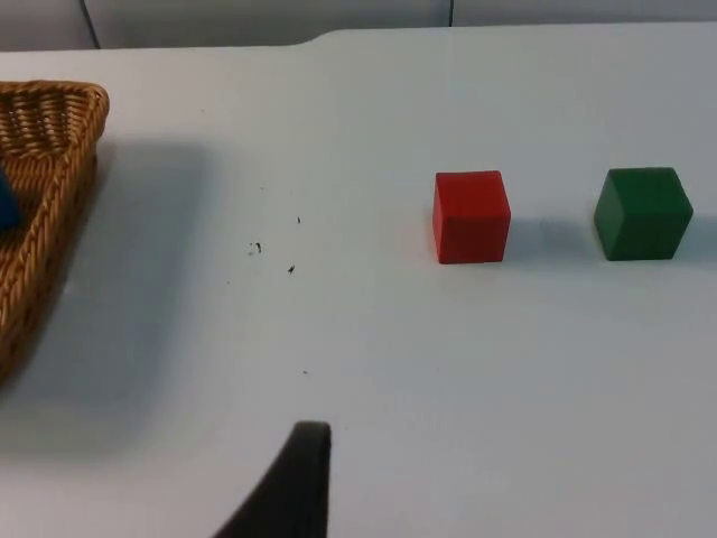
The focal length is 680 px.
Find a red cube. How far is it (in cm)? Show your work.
Position in the image: (471, 216)
Edges: (469, 171), (473, 262)
Size in the image = √((473 - 469)² + (262 - 171)²) = 91 px
Actual size ≈ 6.8 cm
Depth = focal length × actual size / size in the image = 680 × 6.8 / 91 = 50.8 cm
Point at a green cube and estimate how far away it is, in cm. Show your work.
Position in the image: (642, 212)
Edges: (594, 214), (692, 214)
Size in the image = 692 - 594 = 98 px
Actual size ≈ 7.6 cm
Depth = focal length × actual size / size in the image = 680 × 7.6 / 98 = 52.7 cm
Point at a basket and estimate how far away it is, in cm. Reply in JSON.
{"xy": [45, 224], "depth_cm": 46.9}
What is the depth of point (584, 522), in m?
0.39
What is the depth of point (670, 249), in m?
0.51
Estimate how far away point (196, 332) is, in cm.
48.8
